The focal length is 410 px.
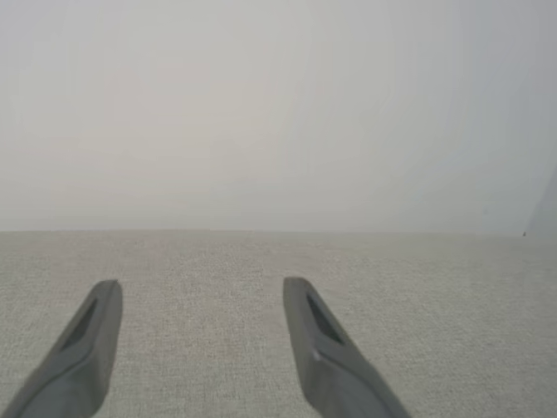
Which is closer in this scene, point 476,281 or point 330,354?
point 330,354

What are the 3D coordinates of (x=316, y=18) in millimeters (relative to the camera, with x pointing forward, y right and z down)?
(592, 51, -267)

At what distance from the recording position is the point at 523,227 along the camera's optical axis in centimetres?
83.6

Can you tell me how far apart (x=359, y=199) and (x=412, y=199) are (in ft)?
0.32

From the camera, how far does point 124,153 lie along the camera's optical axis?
59.9 centimetres

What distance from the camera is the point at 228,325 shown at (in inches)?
12.42

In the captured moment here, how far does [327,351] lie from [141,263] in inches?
13.37

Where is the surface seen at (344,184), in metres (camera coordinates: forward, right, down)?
(0.715, 0.107, -0.042)

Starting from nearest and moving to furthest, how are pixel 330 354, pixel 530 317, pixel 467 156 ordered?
pixel 330 354 < pixel 530 317 < pixel 467 156

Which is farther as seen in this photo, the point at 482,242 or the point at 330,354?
the point at 482,242

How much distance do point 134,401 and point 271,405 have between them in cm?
8.7

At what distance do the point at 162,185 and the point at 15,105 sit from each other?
0.24 meters

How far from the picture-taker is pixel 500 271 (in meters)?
0.45

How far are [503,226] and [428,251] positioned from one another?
17.23 inches

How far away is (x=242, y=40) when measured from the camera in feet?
1.90

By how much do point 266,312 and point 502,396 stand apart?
0.553 ft

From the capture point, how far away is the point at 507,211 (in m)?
0.82

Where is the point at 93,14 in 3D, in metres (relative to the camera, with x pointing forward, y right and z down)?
(0.514, -0.245, -0.261)

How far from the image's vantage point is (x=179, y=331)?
30.5cm

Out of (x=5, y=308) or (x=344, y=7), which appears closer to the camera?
(x=5, y=308)

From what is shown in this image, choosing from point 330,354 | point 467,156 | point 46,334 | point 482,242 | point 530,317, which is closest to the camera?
point 330,354

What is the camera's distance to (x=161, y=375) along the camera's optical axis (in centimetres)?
26.6

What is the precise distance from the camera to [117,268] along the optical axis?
377mm
